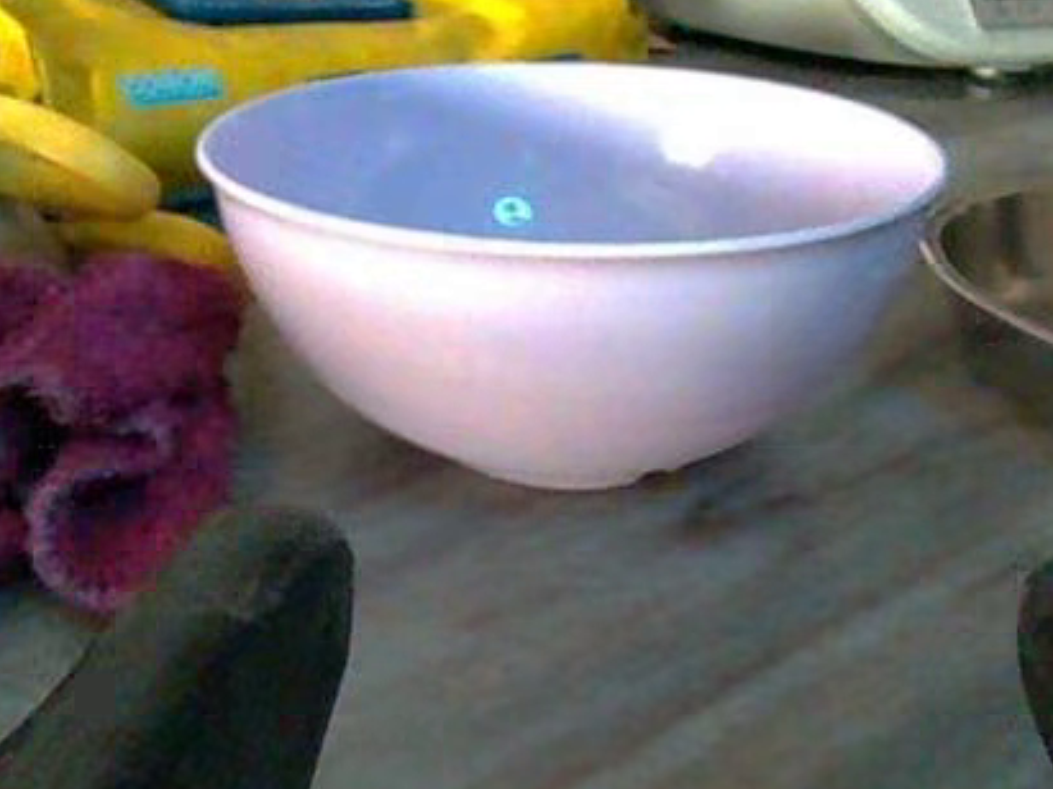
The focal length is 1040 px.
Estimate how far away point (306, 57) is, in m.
0.322
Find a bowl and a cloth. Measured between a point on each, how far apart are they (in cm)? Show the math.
Bowl: at (570, 272), depth ≈ 15.5 cm
Cloth: at (1, 421), depth ≈ 17.2 cm
Difference across the image ≈ 9.8 cm
Depth difference = 17.2 - 15.5 = 1.7 cm
Straight-line distance = √(difference across the image² + depth difference²) = √(9.8² + 1.7²) = 9.9 cm
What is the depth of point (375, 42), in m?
0.339
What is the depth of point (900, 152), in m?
0.217
